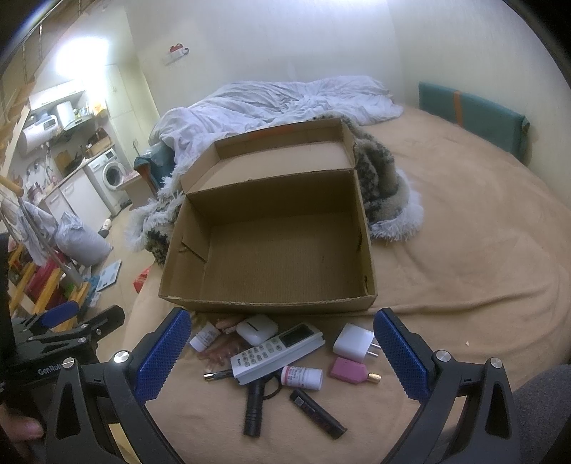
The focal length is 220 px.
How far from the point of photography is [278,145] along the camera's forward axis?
434 mm

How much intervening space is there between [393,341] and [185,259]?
0.330 metres

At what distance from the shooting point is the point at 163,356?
74 millimetres

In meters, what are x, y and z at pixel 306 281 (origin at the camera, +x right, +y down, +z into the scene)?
(0.034, 0.053, 0.333)

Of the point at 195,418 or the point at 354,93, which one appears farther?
the point at 354,93

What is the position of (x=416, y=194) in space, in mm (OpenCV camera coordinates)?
(271, -108, 380)

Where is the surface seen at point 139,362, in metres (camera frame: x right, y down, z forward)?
(-0.054, 0.043, 0.061)

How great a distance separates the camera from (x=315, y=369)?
22.6 cm

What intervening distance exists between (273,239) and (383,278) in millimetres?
197

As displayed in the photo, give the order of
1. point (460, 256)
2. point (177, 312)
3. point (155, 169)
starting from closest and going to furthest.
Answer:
point (177, 312) < point (460, 256) < point (155, 169)

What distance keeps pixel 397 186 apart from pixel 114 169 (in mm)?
3268

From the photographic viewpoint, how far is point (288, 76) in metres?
1.315

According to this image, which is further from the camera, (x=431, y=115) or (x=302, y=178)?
(x=431, y=115)

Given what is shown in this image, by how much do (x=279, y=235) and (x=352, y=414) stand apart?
0.303m

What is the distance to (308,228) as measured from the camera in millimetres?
377

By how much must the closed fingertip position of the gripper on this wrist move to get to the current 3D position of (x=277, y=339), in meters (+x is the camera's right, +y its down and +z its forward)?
(-0.009, 0.084, 0.139)

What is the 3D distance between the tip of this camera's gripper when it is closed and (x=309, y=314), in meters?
0.181

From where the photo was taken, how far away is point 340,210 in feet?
1.206

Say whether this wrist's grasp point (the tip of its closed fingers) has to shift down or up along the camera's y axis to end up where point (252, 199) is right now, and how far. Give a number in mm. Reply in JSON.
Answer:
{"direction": "up", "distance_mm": 115}

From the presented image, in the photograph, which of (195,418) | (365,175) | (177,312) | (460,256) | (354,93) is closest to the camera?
(177,312)

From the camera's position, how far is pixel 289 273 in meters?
0.347

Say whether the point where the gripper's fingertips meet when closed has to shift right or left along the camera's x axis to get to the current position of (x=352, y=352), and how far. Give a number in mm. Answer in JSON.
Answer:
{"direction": "right", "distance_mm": 80}

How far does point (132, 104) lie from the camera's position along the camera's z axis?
93.04 inches

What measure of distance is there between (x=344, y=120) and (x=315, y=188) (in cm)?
19.7

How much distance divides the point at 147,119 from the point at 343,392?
4.116m

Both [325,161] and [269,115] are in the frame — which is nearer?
[325,161]

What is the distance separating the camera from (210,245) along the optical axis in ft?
1.351
